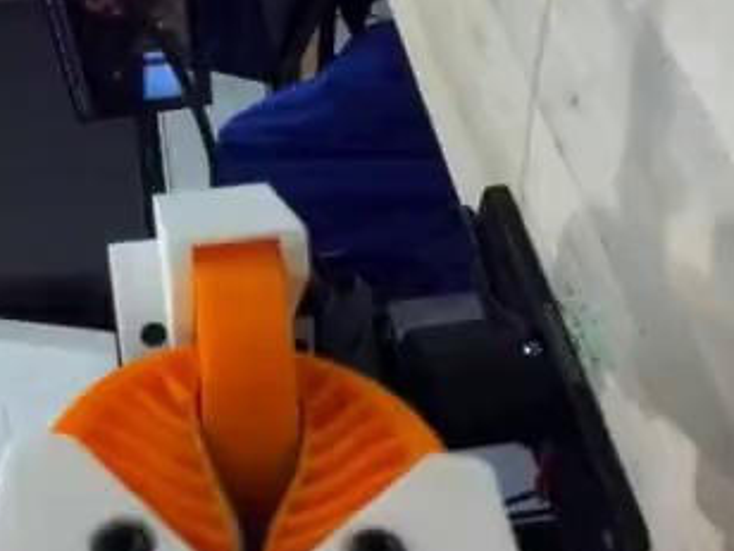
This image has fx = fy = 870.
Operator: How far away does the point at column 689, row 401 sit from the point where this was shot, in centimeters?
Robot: 33.0
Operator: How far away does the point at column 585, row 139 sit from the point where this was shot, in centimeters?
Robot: 38.4
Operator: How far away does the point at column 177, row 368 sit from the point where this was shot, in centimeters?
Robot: 17.1
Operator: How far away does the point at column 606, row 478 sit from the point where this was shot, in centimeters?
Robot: 38.3
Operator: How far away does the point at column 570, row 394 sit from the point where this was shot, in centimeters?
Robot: 40.3
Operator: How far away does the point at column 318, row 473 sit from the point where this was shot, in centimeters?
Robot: 16.1
